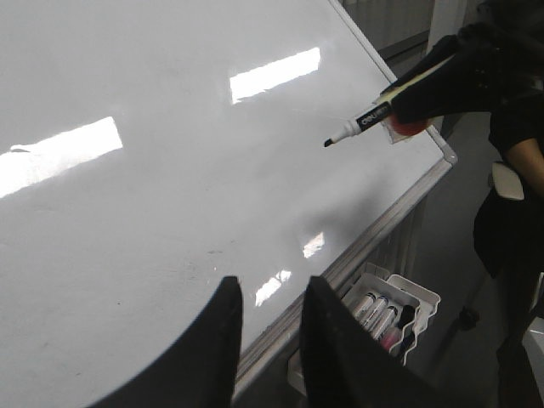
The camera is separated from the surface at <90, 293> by 26.0 centimetres.
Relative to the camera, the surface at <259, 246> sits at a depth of 34.2 centimetres.
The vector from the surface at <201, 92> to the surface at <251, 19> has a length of 14.0 centimetres.
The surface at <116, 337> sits 25.7 centimetres from the camera.
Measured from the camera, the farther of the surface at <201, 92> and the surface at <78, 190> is the surface at <201, 92>.
